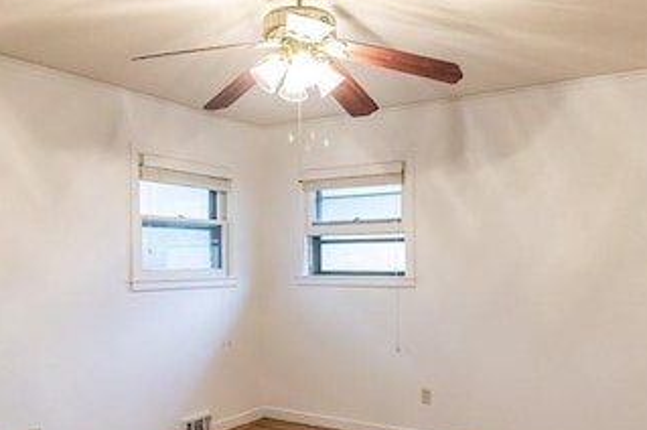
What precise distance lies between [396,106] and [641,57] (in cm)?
166

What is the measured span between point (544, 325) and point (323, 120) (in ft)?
7.50

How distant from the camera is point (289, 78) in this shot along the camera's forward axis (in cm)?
255

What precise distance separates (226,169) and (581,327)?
2826 mm

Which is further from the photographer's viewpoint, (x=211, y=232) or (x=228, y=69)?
(x=211, y=232)

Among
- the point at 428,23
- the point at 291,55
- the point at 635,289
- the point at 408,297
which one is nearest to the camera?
the point at 291,55

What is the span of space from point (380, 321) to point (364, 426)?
83 centimetres

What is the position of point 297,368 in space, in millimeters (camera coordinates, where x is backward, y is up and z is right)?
(-5067, -1263, -218)

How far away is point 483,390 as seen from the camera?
4.23 metres

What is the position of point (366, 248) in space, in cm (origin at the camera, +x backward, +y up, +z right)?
(-491, -27, 33)

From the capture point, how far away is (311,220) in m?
5.13

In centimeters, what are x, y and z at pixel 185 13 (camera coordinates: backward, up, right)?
(-294, 91, -63)

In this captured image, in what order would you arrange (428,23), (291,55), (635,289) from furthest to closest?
(635,289)
(428,23)
(291,55)

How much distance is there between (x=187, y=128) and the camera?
467 centimetres

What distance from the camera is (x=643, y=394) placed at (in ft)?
12.2

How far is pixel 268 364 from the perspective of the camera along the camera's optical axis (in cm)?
521

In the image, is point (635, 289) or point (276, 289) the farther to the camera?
point (276, 289)

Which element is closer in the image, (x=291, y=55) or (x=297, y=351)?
(x=291, y=55)

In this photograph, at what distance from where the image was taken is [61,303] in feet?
12.2

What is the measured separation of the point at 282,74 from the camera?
2555 millimetres

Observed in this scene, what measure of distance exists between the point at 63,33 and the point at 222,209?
6.84ft

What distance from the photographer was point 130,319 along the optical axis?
413cm

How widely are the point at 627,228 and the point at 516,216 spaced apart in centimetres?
68
